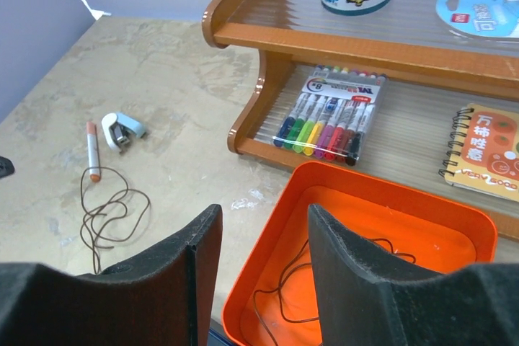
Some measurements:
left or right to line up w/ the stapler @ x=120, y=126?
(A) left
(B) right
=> (A)
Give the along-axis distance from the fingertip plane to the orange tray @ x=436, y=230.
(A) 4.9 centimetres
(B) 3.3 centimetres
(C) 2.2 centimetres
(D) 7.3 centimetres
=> (D)
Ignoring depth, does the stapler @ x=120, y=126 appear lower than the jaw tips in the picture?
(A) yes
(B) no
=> (B)
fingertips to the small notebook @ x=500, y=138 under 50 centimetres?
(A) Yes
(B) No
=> (A)
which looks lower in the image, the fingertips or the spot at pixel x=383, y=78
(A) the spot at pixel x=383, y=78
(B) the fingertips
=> (B)
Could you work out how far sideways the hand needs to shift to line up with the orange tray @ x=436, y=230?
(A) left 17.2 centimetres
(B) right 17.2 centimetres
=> (B)
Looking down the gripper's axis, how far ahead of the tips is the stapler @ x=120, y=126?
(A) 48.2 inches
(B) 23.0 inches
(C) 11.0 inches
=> (C)
